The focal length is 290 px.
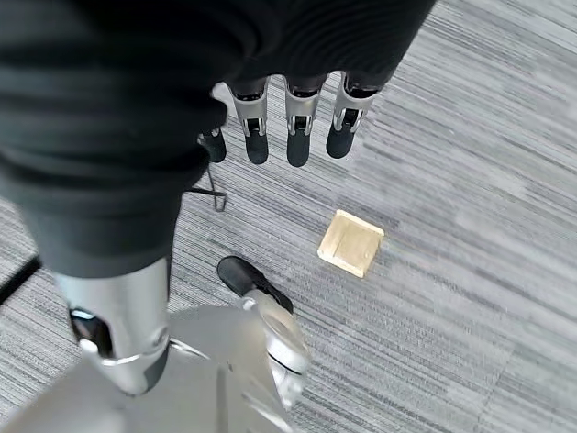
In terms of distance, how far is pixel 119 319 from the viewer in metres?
0.068

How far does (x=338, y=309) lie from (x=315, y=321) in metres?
0.054

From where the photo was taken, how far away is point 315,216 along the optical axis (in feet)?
2.007

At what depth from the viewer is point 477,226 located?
2.044 feet

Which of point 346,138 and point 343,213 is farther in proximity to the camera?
point 343,213

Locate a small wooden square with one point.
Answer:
[350,243]

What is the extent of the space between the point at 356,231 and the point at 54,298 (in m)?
0.644

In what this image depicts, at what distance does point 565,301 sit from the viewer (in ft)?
1.999

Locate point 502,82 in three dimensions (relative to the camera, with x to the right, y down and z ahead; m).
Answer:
(0.455, -0.286, 0.660)

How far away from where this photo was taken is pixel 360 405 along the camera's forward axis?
585 mm

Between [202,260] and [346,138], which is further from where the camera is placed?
[202,260]

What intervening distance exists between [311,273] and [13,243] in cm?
64.5

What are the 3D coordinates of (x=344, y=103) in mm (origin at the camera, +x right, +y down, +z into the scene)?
(26, -53, 140)

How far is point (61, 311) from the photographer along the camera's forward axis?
22.48 inches

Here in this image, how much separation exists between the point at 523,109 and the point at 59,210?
2.742ft

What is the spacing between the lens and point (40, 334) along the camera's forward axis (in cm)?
56.7

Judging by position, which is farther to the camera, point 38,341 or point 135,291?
point 38,341

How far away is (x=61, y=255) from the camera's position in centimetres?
5.6
